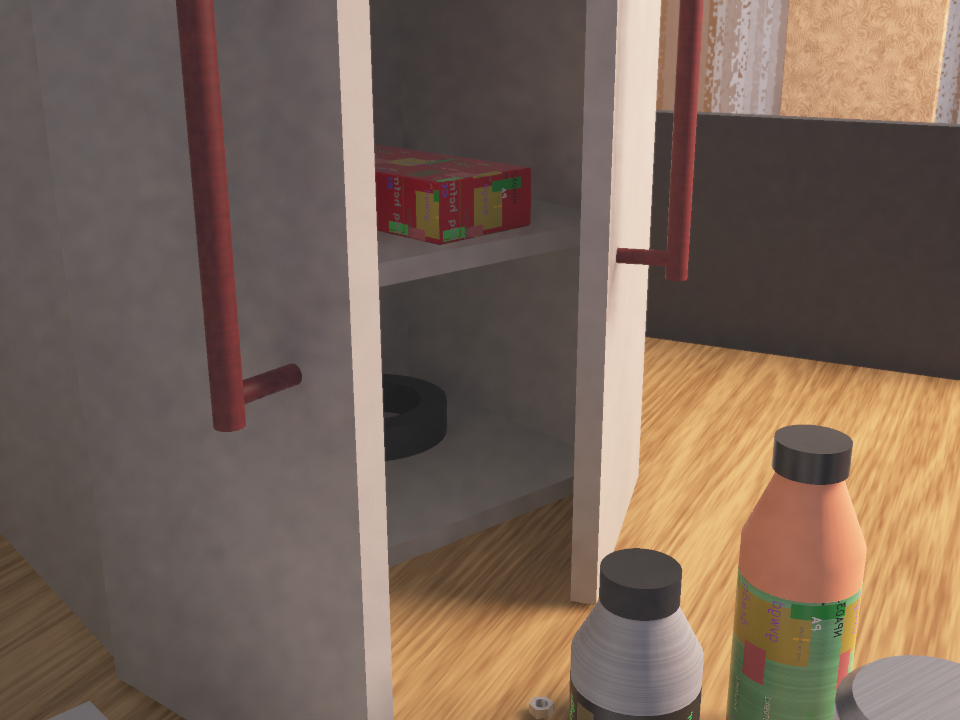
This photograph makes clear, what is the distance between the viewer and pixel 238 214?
15.11 inches

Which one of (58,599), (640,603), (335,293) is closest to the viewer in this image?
(335,293)

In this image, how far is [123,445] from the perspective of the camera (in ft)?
1.542

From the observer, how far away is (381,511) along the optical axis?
39.5cm

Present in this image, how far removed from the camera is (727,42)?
161.58 inches

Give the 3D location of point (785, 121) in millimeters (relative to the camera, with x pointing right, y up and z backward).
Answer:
(259, 202, -929)

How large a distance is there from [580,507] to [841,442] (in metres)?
0.173

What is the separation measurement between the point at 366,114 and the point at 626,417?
343 mm

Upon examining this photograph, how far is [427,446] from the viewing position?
2.491 ft

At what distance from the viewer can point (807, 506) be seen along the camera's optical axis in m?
0.428

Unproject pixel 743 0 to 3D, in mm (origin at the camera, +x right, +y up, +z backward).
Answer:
(981, 1338, -4089)

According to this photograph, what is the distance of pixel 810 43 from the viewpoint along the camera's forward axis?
1.620 meters

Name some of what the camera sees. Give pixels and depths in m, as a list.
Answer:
- bottle (797, 583): 0.429 m

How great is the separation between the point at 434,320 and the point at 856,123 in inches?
15.16

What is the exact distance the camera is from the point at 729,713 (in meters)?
0.474

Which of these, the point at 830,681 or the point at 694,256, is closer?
the point at 830,681

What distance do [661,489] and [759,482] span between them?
0.224 ft

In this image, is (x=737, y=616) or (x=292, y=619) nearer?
(x=292, y=619)
